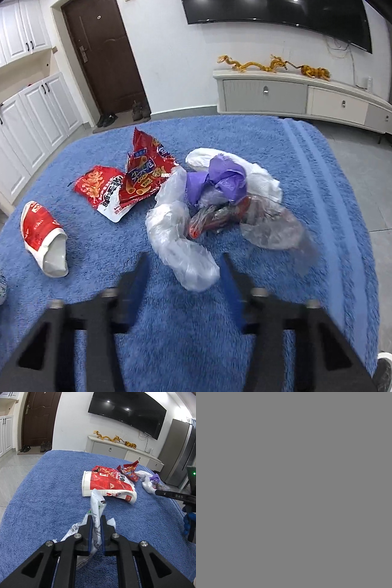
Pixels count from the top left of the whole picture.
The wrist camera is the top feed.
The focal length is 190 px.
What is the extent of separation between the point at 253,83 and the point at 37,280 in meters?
1.302

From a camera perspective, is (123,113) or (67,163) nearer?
(67,163)

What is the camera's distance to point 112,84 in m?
1.799

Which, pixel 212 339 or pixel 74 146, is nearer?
pixel 212 339

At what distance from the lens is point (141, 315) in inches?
4.44

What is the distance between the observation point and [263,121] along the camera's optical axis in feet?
0.934

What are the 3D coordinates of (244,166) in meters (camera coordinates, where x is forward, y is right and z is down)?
(0.157, 0.043, -0.026)

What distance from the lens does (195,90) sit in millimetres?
1333

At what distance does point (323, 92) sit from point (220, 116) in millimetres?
1189

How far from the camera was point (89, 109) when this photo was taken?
187.9 centimetres

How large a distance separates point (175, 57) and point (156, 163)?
1.395 metres

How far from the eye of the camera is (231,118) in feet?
1.005

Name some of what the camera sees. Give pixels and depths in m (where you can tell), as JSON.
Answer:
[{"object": "clear plastic bag", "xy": [185, 244]}, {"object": "flattened red-and-white paper cup", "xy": [43, 235], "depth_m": 0.134}, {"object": "purple bag", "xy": [218, 178], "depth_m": 0.141}]

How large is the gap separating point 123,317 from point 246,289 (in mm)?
55

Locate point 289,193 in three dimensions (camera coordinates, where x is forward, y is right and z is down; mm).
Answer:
(171, 94, -4)

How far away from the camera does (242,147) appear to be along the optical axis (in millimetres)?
237

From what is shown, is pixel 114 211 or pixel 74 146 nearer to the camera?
pixel 114 211

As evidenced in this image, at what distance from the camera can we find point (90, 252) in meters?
0.160
